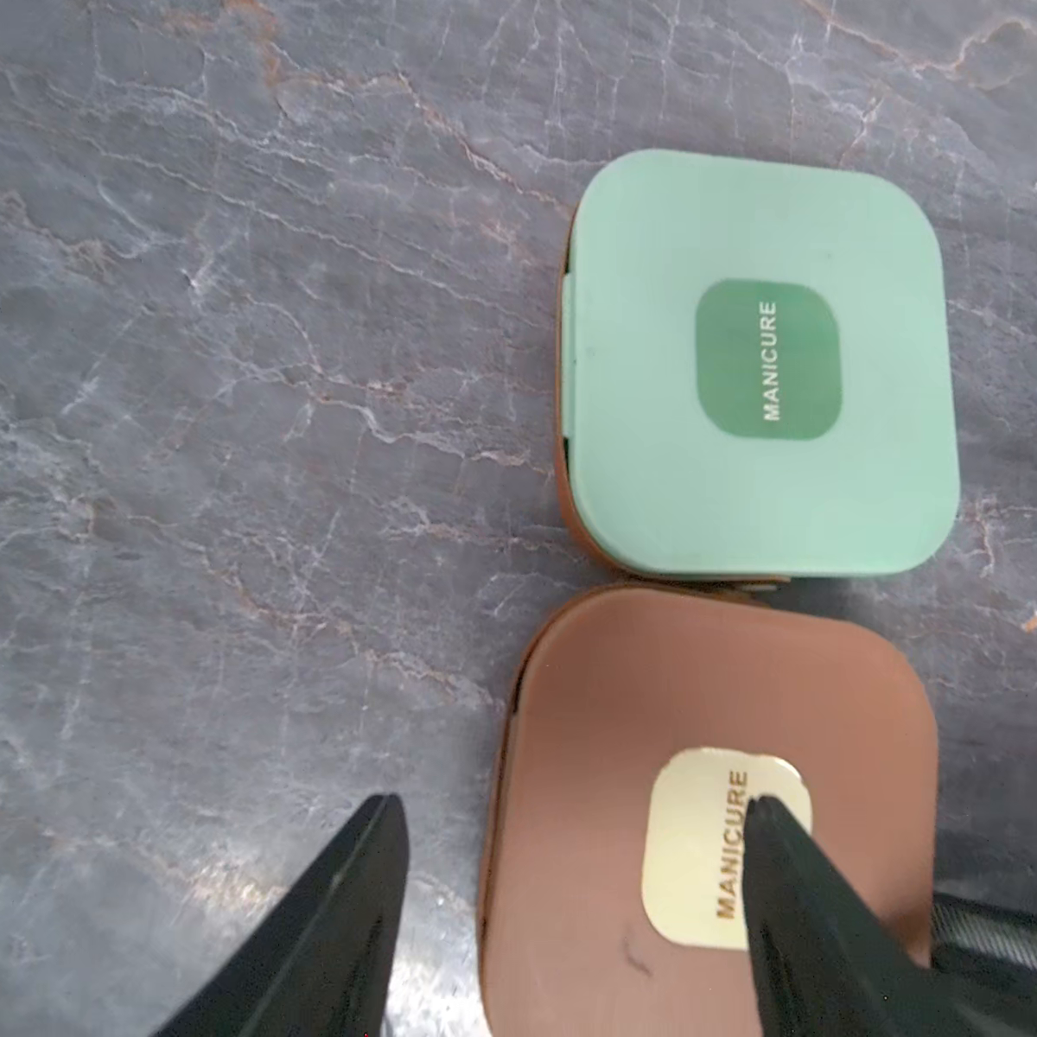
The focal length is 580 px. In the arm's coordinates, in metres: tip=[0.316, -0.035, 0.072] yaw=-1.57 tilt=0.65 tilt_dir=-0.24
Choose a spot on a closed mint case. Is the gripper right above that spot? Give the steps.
Closed mint case: at (753, 359)
Where the gripper would land: (540, 772)
Gap right in the image ~ 0.056 m
Gap up in the image ~ 0.093 m
Image right, in the arm's axes = (cos(yaw), sin(yaw)) = (cos(-1.57), sin(-1.57)) = (0.001, -1.000)
Image up, in the arm's axes = (-sin(yaw), cos(yaw)) = (1.000, 0.001)
Move = gap right * image right + gap up * image up = 0.056 * (0.001, -1.000) + 0.093 * (1.000, 0.001) = (0.093, -0.056) m
New position = tip + move = (0.316, -0.035) + (0.093, -0.056) = (0.409, -0.091) m
Distance to move = sqrt(0.093**2 + (-0.056)**2) = 0.109 m
Lined up (within 0.02 m)? 0.109 >= 0.02, so no
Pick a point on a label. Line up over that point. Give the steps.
Label: at (691, 844)
Where the gripper would land: (540, 772)
Gap right in the image ~ 0.035 m
Gap up in the image ~ -0.016 m
Image right, in the arm's axes = (cos(yaw), sin(yaw)) = (cos(-1.57), sin(-1.57)) = (0.001, -1.000)
Image up, in the arm's axes = (-sin(yaw), cos(yaw)) = (1.000, 0.001)
Move = gap right * image right + gap up * image up = 0.035 * (0.001, -1.000) + (-0.016) * (1.000, 0.001) = (-0.016, -0.035) m
New position = tip + move = (0.316, -0.035) + (-0.016, -0.035) = (0.300, -0.070) m
Distance to move = sqrt((-0.016)**2 + (-0.035)**2) = 0.038 m
Lined up to begin with (within 0.02 m)? 0.038 >= 0.02, so no
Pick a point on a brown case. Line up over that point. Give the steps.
Brown case: at (712, 702)
Where the gripper would land: (540, 772)
Gap right in the image ~ 0.041 m
Gap up in the image ~ 0.013 m
Image right, in the arm's axes = (cos(yaw), sin(yaw)) = (cos(-1.57), sin(-1.57)) = (0.001, -1.000)
Image up, in the arm's axes = (-sin(yaw), cos(yaw)) = (1.000, 0.001)
Move = gap right * image right + gap up * image up = 0.041 * (0.001, -1.000) + 0.013 * (1.000, 0.001) = (0.013, -0.041) m
New position = tip + move = (0.316, -0.035) + (0.013, -0.041) = (0.329, -0.076) m
Distance to move = sqrt(0.013**2 + (-0.041)**2) = 0.043 m
Lined up to begin with (within 0.02 m)? 0.043 >= 0.02, so no
